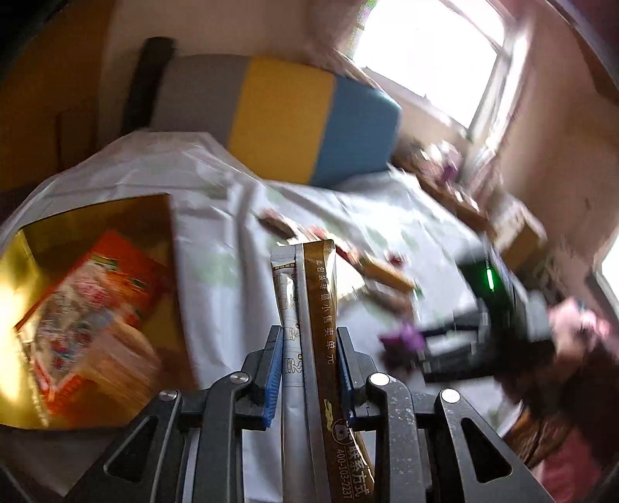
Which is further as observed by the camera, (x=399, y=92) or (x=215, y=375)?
(x=399, y=92)

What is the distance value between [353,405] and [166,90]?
1113 mm

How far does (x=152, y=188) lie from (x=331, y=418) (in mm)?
441

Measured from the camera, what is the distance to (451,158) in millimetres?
1126

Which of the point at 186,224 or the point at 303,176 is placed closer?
the point at 186,224

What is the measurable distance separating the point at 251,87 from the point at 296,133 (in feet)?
0.904

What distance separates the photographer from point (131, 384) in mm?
117

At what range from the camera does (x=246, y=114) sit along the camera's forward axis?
30.31 inches

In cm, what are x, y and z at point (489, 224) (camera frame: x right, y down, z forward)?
(136.2, -34.2, 137.9)

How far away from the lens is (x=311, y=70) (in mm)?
724

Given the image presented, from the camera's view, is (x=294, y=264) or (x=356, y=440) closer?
(x=356, y=440)

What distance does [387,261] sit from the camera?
15.27 inches

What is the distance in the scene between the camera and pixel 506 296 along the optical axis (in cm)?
12.6

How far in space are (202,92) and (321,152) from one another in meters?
0.569

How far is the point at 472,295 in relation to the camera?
0.406 meters

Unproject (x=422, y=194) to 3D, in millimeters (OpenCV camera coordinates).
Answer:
(494, -327, 903)

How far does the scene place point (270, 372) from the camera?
8.4cm
